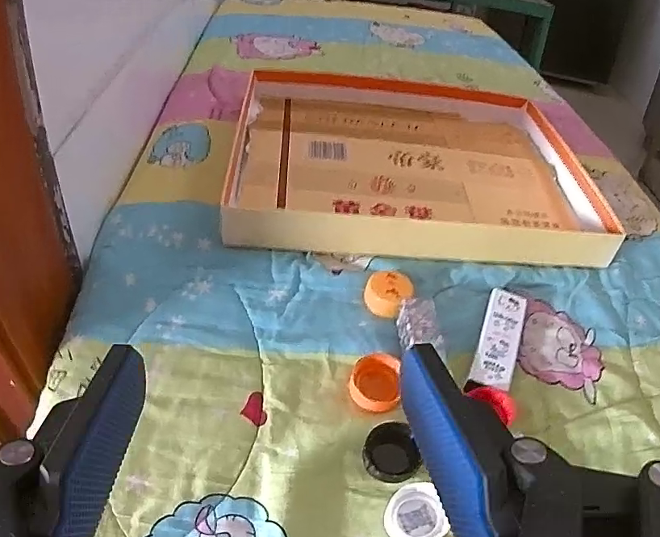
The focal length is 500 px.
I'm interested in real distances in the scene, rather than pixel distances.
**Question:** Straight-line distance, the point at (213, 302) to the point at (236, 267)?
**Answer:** Roughly 3.2 cm

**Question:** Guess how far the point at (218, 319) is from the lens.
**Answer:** Roughly 27.9 cm

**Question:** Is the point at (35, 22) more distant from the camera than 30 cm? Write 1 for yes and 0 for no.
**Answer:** 0

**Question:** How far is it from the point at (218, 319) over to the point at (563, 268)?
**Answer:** Roughly 25.0 cm

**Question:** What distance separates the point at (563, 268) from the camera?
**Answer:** Roughly 34.5 cm

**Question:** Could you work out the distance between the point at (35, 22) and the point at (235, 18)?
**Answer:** Roughly 55.8 cm

